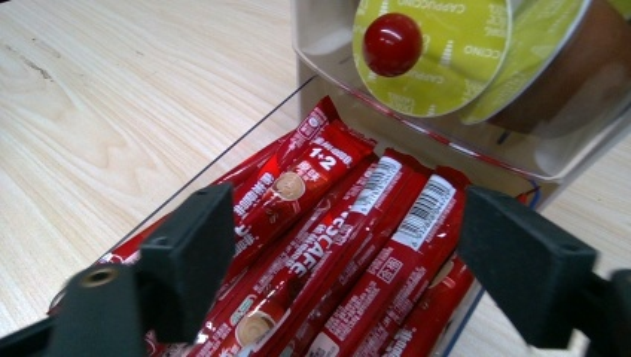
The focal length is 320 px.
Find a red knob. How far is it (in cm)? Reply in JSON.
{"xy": [392, 43], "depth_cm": 9.0}
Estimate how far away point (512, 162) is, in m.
0.117
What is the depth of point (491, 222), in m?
0.079
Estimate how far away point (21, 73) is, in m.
0.312
